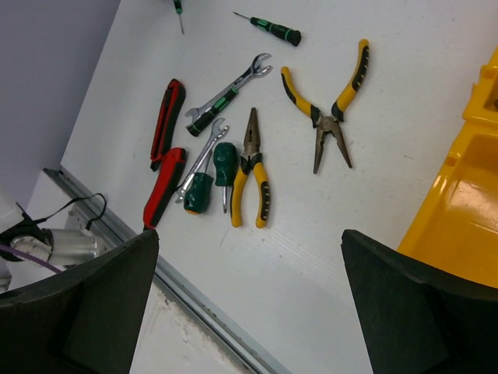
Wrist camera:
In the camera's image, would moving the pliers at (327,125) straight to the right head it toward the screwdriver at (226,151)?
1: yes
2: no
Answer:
2
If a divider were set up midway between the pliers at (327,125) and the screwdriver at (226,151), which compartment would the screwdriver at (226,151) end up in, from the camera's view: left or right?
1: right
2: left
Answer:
2
